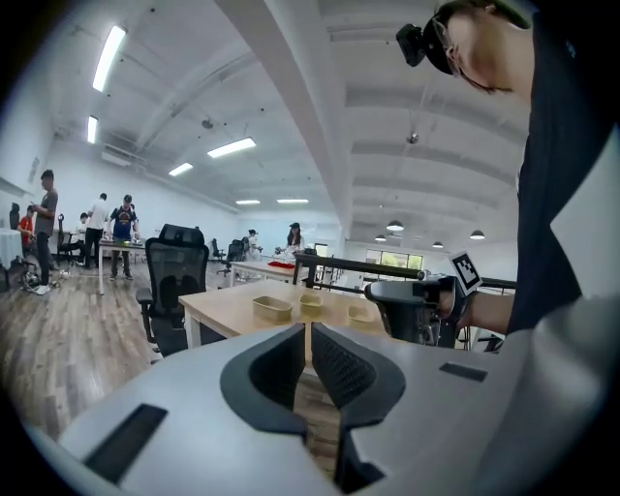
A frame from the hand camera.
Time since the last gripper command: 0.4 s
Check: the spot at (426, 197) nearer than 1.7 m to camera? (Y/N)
N.
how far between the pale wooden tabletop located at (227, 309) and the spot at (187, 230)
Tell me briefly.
About 0.88 m apart.
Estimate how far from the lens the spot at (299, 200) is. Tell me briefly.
Looks like 5.38 m.
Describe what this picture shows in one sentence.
A wide-angle view from a gripper shows a bright, open room with tables, office chairs and several people, including someone close by on the right wearing a head-mounted camera.
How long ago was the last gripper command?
0.4 s ago
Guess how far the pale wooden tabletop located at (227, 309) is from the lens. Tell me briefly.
Somewhere near 0.56 m.
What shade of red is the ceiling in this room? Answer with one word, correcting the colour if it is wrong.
White
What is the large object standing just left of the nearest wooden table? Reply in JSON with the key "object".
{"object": "office chair"}
